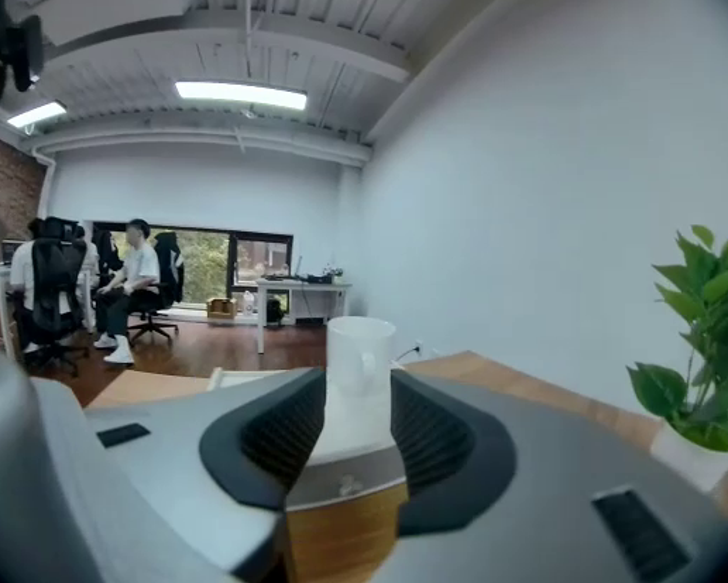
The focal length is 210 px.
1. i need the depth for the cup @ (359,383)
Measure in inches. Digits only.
8.6
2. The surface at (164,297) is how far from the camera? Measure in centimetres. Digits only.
179.4
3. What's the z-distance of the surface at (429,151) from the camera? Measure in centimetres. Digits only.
144.7
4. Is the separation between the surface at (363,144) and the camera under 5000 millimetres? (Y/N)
Y
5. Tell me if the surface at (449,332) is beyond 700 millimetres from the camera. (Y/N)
Y
